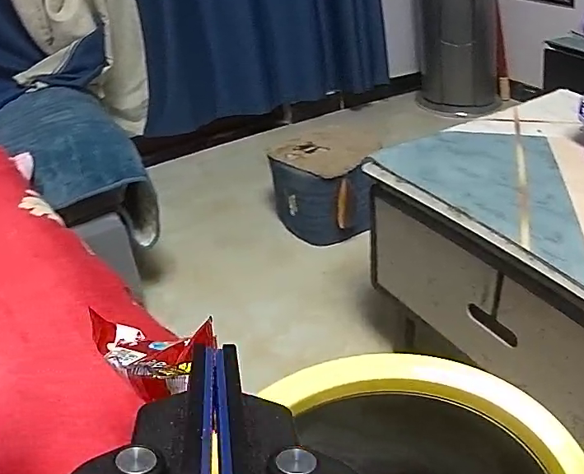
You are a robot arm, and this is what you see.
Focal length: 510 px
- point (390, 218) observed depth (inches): 34.2
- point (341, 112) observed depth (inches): 91.6
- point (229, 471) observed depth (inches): 3.2
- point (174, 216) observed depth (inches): 65.3
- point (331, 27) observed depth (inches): 83.1
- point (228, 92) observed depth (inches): 80.1
